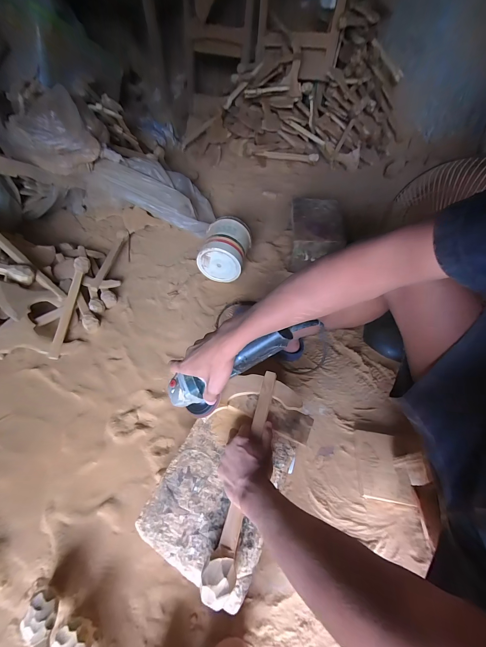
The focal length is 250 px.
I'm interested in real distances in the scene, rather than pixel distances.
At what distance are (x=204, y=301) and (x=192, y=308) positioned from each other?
0.057 metres

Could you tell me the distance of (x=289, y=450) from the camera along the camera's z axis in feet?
1.660

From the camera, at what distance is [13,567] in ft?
1.634

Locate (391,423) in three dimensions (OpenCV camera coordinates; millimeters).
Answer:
(406, 275, 695)

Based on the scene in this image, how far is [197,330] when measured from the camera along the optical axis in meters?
0.876

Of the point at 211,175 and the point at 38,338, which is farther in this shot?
the point at 211,175

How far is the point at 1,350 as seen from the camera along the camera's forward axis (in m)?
0.726

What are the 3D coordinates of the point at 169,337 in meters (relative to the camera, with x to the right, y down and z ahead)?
(-0.252, 0.048, 0.856)

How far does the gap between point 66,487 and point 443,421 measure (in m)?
0.790

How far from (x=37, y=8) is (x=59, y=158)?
2.041ft

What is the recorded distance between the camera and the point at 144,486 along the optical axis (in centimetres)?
59.5

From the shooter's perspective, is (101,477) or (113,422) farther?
(113,422)

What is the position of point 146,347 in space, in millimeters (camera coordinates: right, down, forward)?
(-322, 81, 827)

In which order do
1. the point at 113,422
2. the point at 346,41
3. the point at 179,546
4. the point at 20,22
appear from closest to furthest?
1. the point at 179,546
2. the point at 113,422
3. the point at 20,22
4. the point at 346,41

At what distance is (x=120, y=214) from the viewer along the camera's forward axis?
1161 mm

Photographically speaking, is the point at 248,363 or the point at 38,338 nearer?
the point at 248,363

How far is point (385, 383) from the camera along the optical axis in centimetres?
77.4

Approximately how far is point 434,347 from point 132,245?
3.755 feet

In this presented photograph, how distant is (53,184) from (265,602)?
4.718 ft

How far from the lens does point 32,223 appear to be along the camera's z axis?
1.107 meters

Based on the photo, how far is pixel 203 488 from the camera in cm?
46.5

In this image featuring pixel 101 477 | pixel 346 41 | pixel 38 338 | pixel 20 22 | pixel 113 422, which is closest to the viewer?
pixel 101 477

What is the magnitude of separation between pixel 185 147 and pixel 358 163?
3.636 feet
